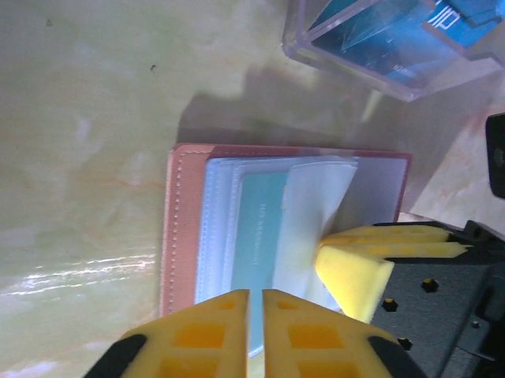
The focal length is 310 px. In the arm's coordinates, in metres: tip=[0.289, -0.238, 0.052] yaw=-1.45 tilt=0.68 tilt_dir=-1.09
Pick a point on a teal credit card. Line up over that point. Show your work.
Teal credit card: at (260, 209)
Going straight down, the gripper lands at: (208, 247)
Error right in the picture: about 0.024 m
Error up in the picture: about 0.011 m
Picture right, in the arm's axes = (cos(yaw), sin(yaw)) = (cos(-1.45), sin(-1.45)) = (0.121, -0.993)
Picture up, in the arm's axes = (-sin(yaw), cos(yaw)) = (0.993, 0.121)
Move = error right * picture right + error up * picture up = 0.024 * (0.121, -0.993) + 0.011 * (0.993, 0.121) = (0.014, -0.023) m
Goal = tip + move = (0.289, -0.238) + (0.014, -0.023) = (0.303, -0.261) m
Distance to move = sqrt(0.014^2 + (-0.023)^2) = 0.027 m
Lined up to begin with (within 0.02 m)? 0.027 >= 0.02, so no
